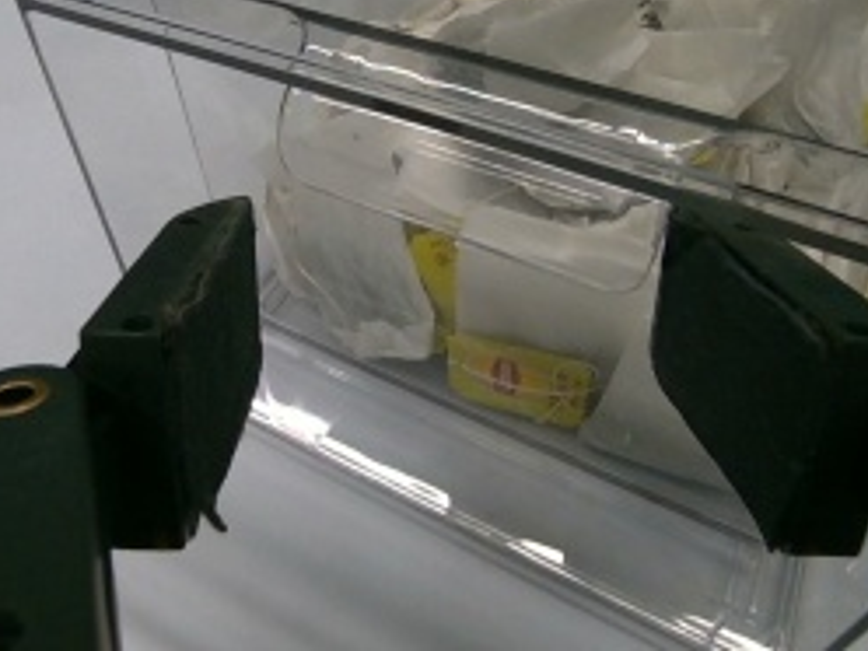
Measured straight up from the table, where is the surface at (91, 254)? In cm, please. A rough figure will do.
0 centimetres
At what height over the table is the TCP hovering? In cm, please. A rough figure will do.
9 centimetres
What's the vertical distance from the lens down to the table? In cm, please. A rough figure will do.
17 centimetres
